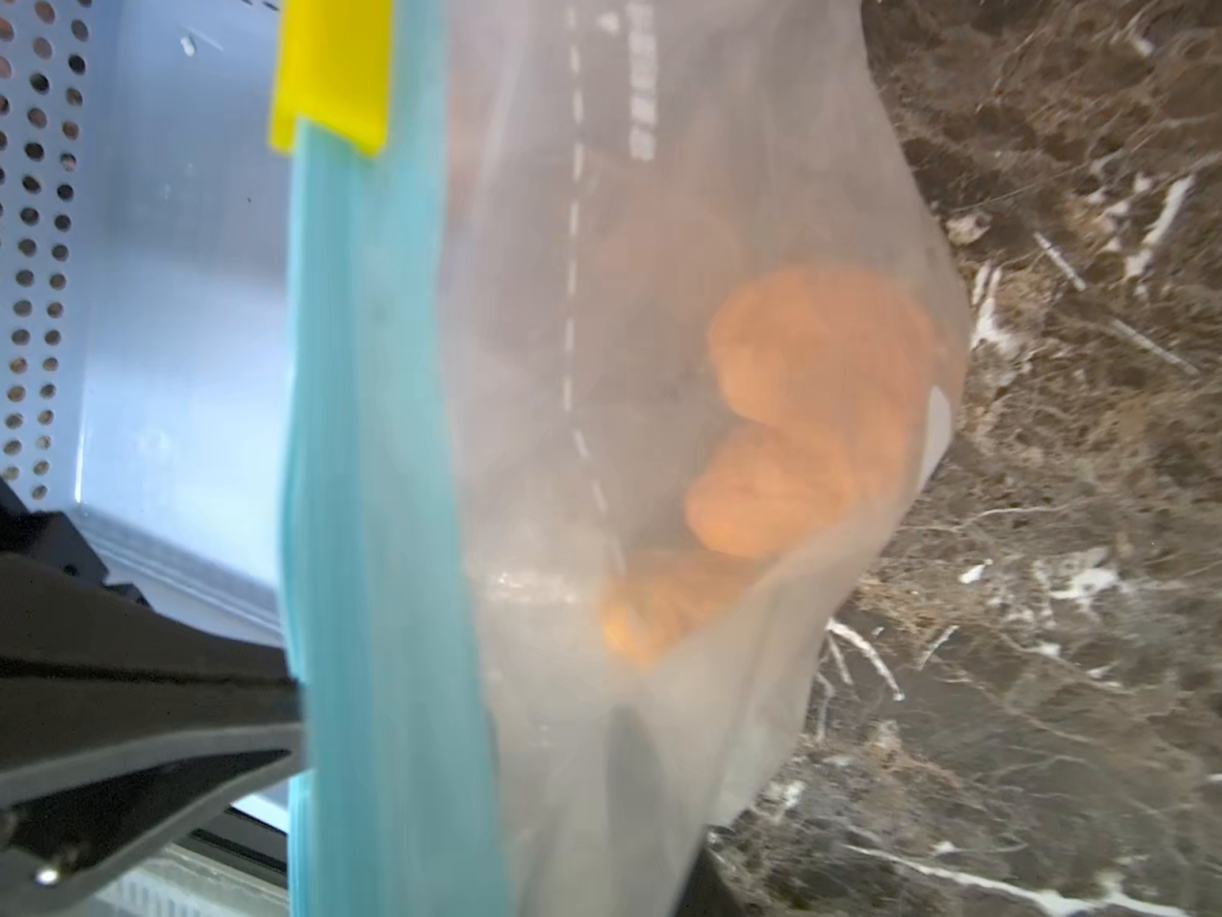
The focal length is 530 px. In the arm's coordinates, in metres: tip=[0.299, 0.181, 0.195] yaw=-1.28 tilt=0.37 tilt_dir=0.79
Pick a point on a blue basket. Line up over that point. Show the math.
Blue basket: at (90, 183)
Where the gripper would land: (617, 494)
Error right in the picture: about -0.283 m
Error up in the picture: about 0.148 m
Picture right, in the arm's axes = (cos(yaw), sin(yaw)) = (cos(-1.28), sin(-1.28)) = (0.287, -0.958)
Picture up, in the arm's axes = (-sin(yaw), cos(yaw)) = (0.958, 0.287)
Move = error right * picture right + error up * picture up = -0.283 * (0.287, -0.958) + 0.148 * (0.958, 0.287) = (0.061, 0.314) m
New position = tip + move = (0.299, 0.181) + (0.061, 0.314) = (0.360, 0.495) m
Distance to move = sqrt(0.061^2 + 0.314^2) = 0.320 m
Lined up before the move (within 0.02 m)? 0.320 >= 0.02, so no
